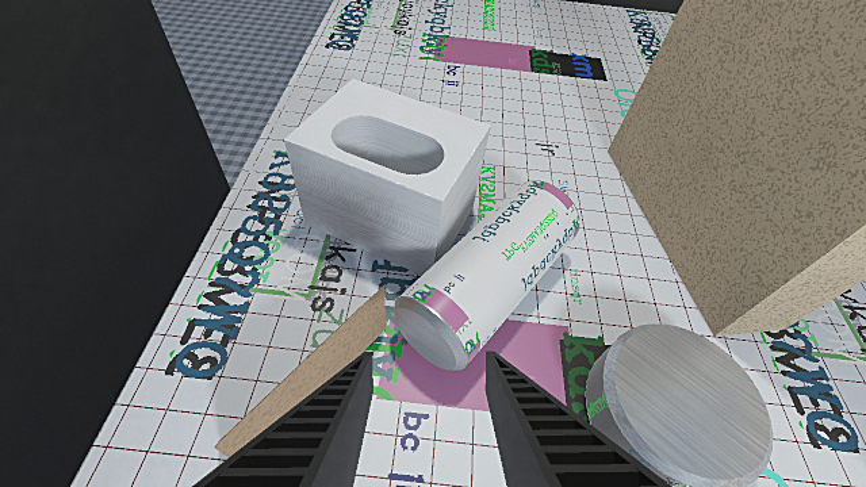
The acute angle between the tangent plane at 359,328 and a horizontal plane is 90 deg.
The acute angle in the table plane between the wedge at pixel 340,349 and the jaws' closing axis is 51 deg.
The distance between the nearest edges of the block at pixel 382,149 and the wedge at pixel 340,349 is 41 mm.
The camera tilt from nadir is 38 deg.
